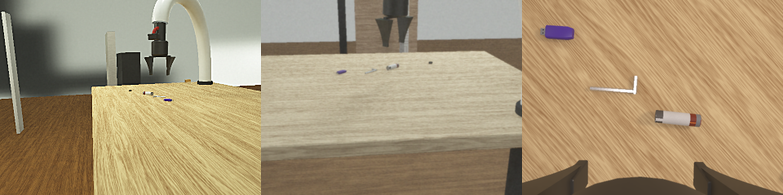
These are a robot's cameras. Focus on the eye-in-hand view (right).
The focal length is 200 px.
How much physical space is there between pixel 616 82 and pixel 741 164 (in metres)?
0.172

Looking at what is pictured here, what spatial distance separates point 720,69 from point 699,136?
0.082m

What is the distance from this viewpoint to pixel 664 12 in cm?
23.9

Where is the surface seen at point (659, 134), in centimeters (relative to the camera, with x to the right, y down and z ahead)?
(0.8, 4.3, 23.8)

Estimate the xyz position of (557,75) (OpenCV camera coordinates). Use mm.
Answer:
(-110, -26, 232)

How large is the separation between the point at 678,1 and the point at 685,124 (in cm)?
14.3

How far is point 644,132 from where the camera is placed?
0.237m

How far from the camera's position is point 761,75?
245 mm

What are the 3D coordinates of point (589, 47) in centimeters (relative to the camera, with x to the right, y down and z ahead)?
(-7.3, -5.8, 23.4)

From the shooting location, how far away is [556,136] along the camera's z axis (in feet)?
0.760

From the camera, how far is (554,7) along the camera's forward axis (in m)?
0.232

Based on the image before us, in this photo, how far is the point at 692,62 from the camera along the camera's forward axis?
9.47 inches

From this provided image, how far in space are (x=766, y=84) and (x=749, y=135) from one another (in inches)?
2.42

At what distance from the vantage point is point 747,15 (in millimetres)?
244

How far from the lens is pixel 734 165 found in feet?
0.796

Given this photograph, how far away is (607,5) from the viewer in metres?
0.236
